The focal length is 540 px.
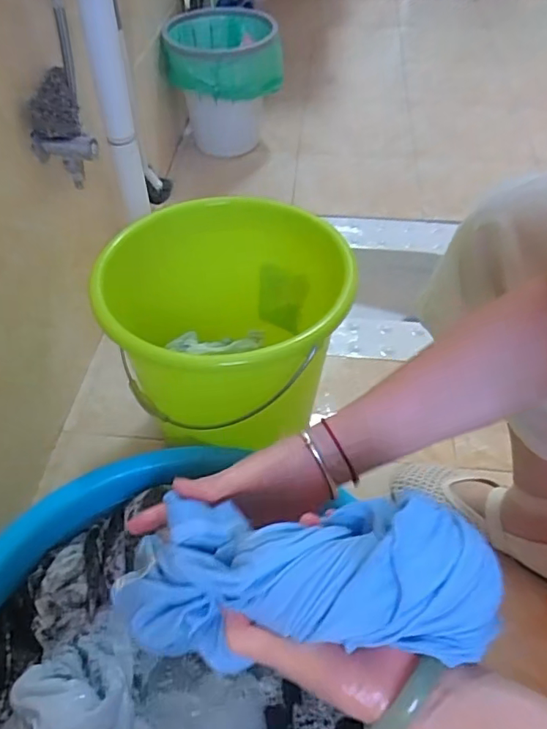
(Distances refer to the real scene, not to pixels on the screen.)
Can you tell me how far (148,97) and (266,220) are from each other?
0.701 metres

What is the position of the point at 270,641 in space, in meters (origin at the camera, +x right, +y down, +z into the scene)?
(-0.002, 0.159, 0.310)

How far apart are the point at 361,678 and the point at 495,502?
465 millimetres

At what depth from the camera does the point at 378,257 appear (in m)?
1.188

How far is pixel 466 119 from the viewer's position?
5.161ft

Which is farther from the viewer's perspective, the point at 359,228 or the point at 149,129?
the point at 149,129

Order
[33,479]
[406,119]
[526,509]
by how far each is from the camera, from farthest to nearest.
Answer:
[406,119] > [33,479] > [526,509]

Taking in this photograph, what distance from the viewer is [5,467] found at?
699 millimetres

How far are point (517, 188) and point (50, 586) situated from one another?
0.593m

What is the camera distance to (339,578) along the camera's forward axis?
0.961ft

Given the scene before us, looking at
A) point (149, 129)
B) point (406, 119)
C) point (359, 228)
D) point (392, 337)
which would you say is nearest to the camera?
point (392, 337)

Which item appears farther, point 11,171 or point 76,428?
point 76,428

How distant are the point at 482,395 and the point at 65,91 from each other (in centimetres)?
63.6

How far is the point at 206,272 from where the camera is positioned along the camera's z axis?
77.6 cm

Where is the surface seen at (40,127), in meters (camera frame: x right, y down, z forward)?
(-0.297, -0.302, 0.680)

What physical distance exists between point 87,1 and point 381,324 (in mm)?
720

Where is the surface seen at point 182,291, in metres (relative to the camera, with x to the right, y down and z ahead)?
(-0.133, -0.106, 0.785)

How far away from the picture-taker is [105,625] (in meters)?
0.539

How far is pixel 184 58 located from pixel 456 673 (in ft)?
3.935

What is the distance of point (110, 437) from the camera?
2.752 feet

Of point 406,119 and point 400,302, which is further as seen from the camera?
point 406,119

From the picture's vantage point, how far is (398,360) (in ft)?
3.229

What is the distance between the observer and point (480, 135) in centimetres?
149.4
